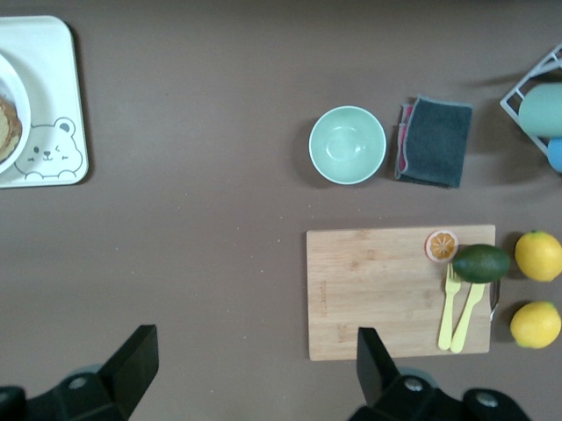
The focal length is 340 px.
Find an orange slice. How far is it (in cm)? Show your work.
Location: (442, 245)
Edge pixels: (425, 246), (457, 246)
Apparent size = 457 - 425 = 32 px
Actual size ≈ 5.7 cm
Distance from the camera = focal length · actual size / apparent size = 340 · 5.7 / 32 = 60.6 cm
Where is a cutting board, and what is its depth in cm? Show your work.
Location: (373, 278)
Edge pixels: (399, 228), (404, 356)
Apparent size = √((404 - 399)² + (356 - 228)²) = 128 px
Actual size ≈ 23.7 cm
Distance from the camera = focal length · actual size / apparent size = 340 · 23.7 / 128 = 63.0 cm
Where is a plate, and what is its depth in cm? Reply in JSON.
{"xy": [16, 87], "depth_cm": 55.3}
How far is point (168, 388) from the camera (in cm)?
62.9
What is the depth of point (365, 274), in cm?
59.0
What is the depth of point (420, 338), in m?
0.61
